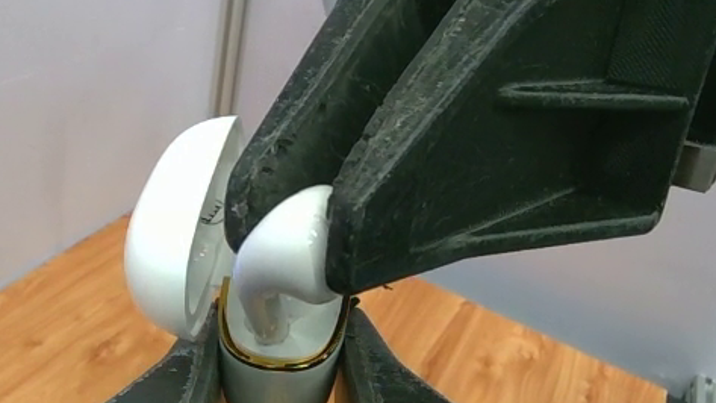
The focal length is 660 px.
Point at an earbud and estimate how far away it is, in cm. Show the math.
Pixel: (285, 262)
Endpoints: (262, 220), (324, 303)
Apparent span = sqrt((324 - 262)^2 + (303 - 220)^2) = 104 px
Actual span: about 1.4 cm
Depth = focal length * actual span / apparent span = 660 * 1.4 / 104 = 8.9 cm
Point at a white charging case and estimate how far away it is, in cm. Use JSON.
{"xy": [280, 394], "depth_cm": 11.1}
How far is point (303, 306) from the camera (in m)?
0.109
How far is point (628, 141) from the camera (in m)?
0.118
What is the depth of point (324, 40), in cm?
9.9
